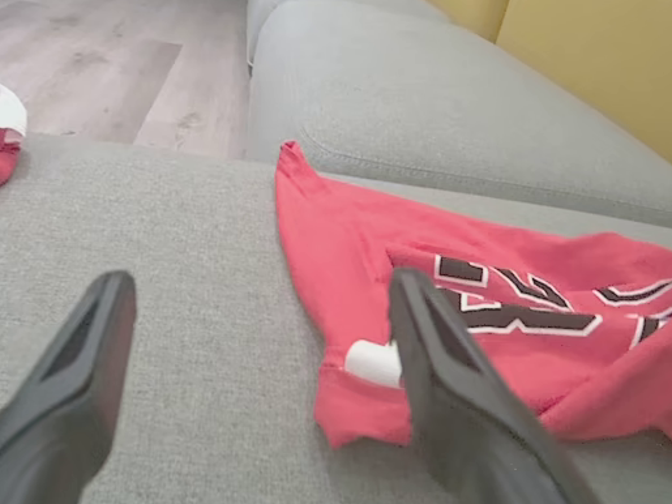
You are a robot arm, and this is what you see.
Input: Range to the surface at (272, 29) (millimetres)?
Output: 1416
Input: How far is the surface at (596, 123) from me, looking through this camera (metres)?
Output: 0.967
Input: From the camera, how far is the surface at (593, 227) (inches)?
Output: 21.9
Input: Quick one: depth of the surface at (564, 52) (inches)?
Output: 53.5
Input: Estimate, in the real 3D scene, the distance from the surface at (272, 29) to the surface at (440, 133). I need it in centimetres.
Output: 78.9
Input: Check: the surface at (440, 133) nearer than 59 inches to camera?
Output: Yes
